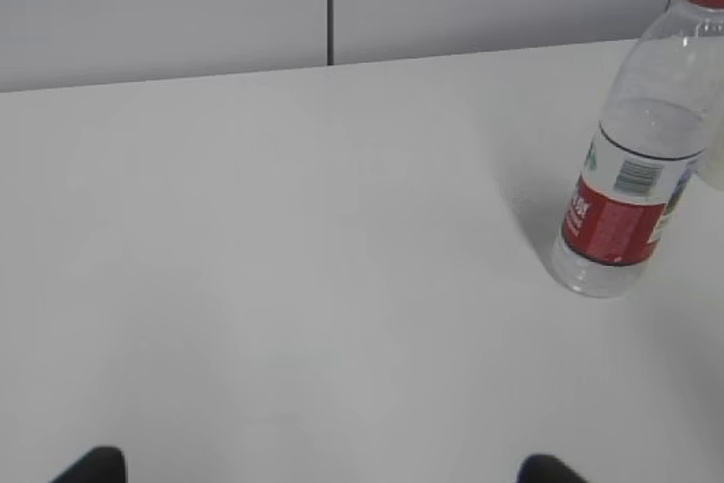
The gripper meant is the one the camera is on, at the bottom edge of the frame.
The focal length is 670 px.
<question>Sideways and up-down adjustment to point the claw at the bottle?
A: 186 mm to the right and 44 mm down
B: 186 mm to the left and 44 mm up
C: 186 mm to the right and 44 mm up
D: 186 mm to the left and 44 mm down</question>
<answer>C</answer>
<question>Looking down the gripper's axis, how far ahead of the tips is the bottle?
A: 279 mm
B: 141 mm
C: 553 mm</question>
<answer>A</answer>
